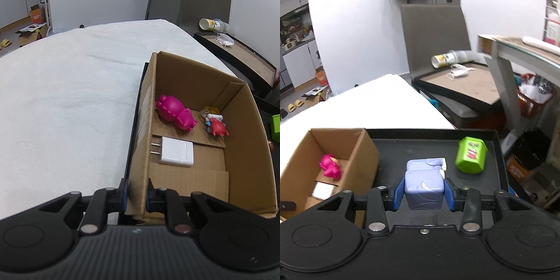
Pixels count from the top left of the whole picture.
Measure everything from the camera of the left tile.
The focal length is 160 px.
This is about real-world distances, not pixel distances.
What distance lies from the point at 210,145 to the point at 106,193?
19.2cm

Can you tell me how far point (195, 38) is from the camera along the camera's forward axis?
480 mm

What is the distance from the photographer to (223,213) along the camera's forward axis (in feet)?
0.204

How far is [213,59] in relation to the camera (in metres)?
0.395

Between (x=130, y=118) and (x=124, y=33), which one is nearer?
(x=130, y=118)

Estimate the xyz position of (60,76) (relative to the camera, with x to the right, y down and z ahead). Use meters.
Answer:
(-0.159, -0.130, 0.279)

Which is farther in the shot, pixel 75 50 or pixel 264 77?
pixel 264 77

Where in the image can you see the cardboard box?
(246,140)

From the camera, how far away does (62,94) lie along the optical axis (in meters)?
0.257

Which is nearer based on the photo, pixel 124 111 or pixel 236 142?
pixel 236 142

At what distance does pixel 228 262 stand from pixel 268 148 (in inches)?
6.55

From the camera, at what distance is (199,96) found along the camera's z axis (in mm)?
237

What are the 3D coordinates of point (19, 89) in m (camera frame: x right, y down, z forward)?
(-0.251, -0.107, 0.252)

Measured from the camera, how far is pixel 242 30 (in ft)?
1.984

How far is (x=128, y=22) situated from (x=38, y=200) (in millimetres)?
569

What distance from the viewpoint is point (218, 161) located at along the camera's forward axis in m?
0.224

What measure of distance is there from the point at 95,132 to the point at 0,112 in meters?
0.210

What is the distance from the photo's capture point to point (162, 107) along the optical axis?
219 mm
